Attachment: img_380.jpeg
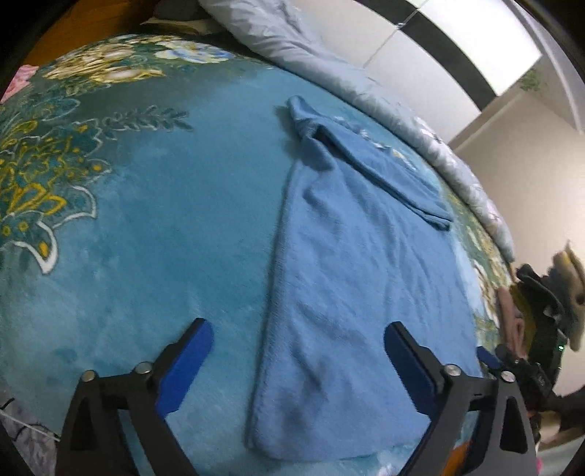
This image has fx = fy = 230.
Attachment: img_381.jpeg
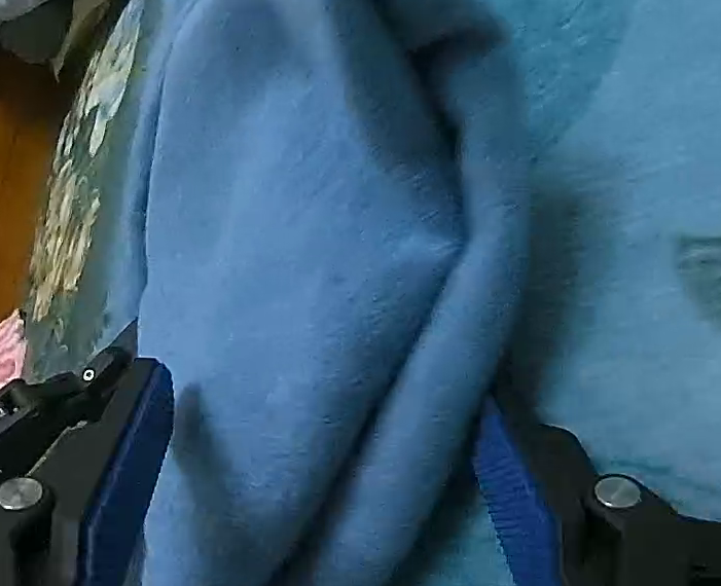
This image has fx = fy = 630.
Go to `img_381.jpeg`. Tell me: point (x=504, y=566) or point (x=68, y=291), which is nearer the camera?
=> point (x=504, y=566)
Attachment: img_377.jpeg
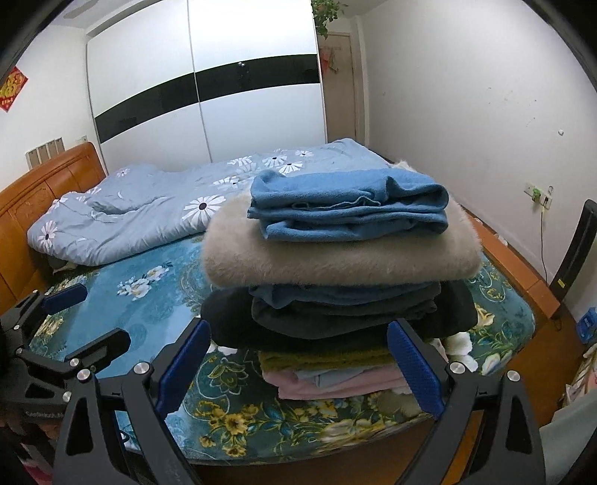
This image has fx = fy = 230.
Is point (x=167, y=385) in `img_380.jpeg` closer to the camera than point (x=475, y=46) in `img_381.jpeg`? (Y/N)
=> Y
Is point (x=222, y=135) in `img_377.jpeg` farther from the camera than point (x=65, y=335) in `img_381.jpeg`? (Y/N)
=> Y
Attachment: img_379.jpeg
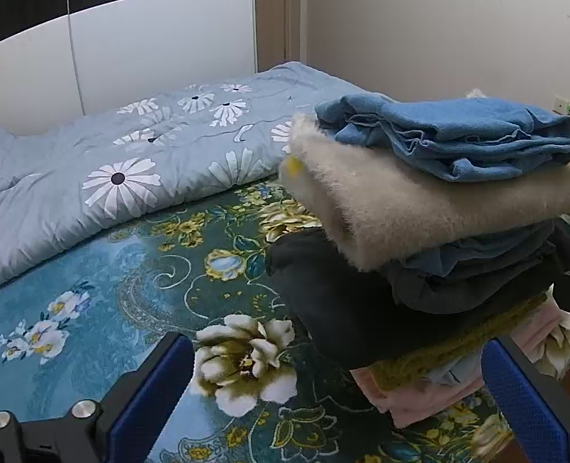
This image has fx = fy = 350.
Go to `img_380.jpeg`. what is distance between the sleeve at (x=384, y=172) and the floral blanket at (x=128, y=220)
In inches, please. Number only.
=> 12.5
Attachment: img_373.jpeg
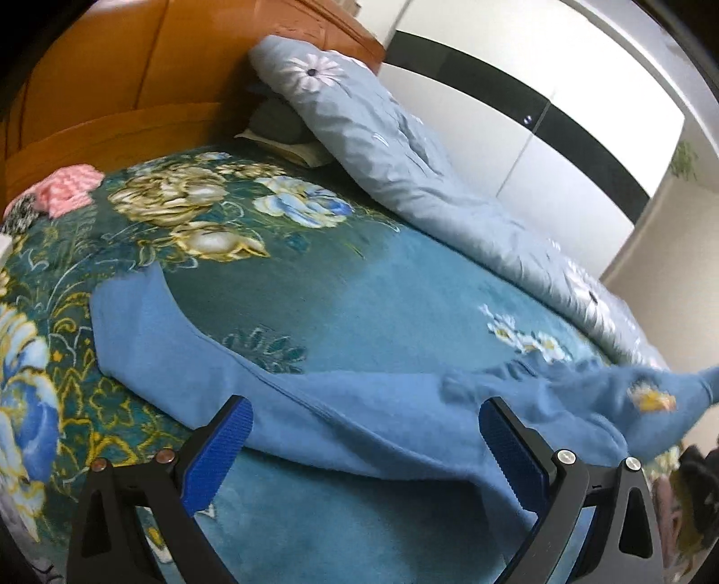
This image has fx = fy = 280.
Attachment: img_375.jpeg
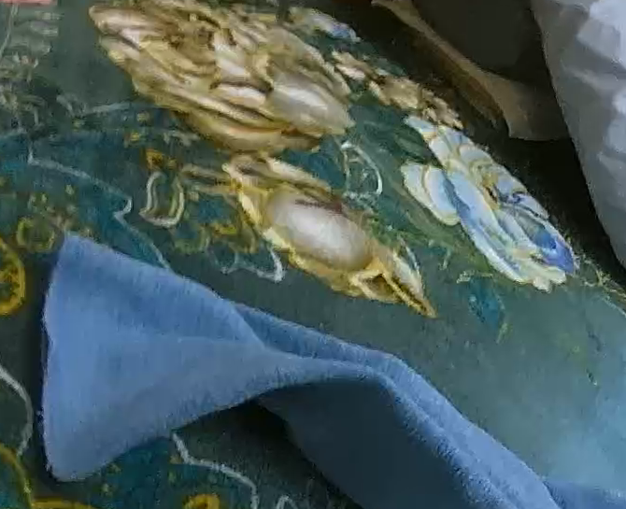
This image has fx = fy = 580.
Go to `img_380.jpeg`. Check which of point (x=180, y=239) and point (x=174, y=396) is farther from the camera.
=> point (x=180, y=239)
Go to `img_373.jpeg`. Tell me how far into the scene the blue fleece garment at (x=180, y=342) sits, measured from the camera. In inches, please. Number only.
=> 6.7
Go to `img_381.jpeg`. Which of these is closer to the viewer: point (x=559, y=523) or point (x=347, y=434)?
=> point (x=559, y=523)
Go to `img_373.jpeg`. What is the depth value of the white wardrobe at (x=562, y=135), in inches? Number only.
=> 43.5
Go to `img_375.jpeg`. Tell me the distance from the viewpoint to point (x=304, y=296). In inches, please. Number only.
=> 10.2
